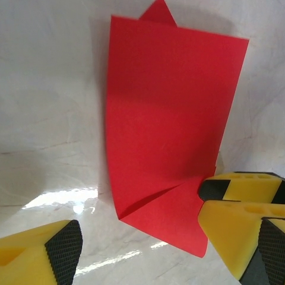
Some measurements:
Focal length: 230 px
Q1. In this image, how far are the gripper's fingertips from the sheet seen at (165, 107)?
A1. approx. 67 mm

